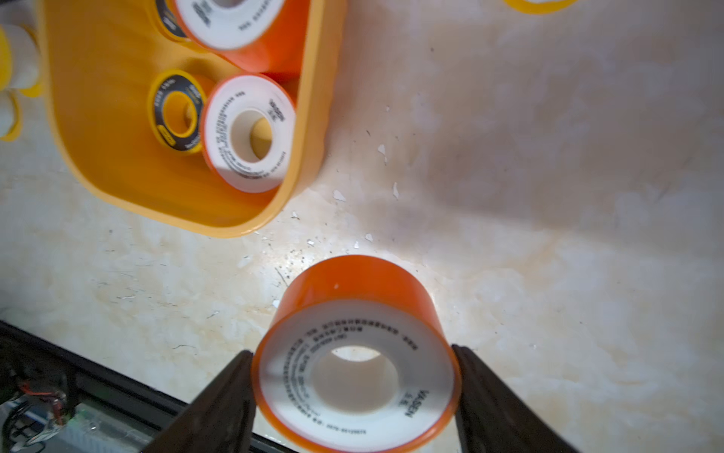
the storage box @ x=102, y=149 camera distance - 16.6 centimetres
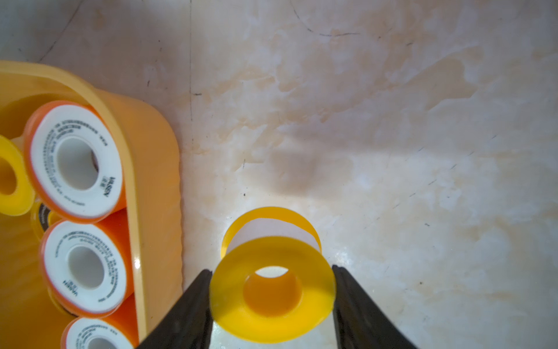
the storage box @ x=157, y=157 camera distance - 13.0 centimetres
